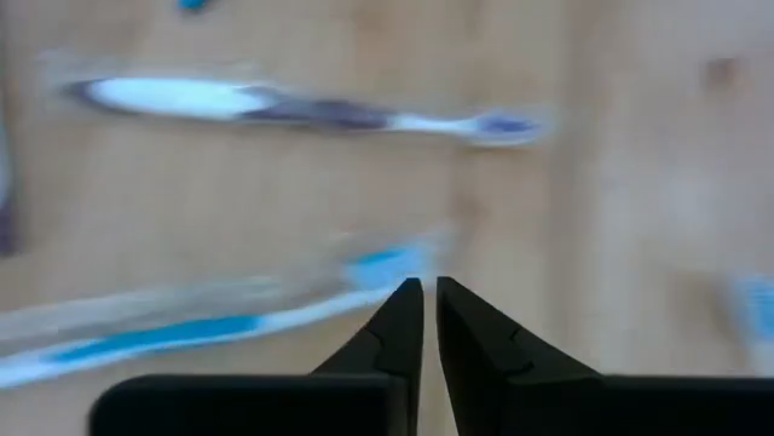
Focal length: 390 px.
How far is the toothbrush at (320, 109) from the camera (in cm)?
16.5
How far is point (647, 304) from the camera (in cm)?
18.3
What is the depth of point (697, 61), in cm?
22.9
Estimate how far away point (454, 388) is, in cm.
8.8
